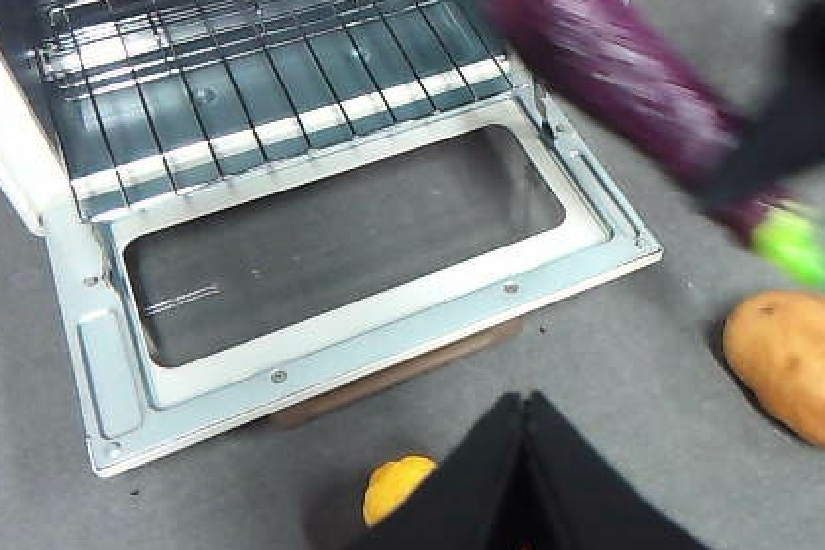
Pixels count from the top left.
In standard image coordinates, where y grows downward, which of the potato or the green cap at (788, 240) has the larger y value?
Answer:
the potato
If the potato were moved to the opposite side of the gripper, would it then be to the left of the gripper from the camera's view?
Answer:
yes
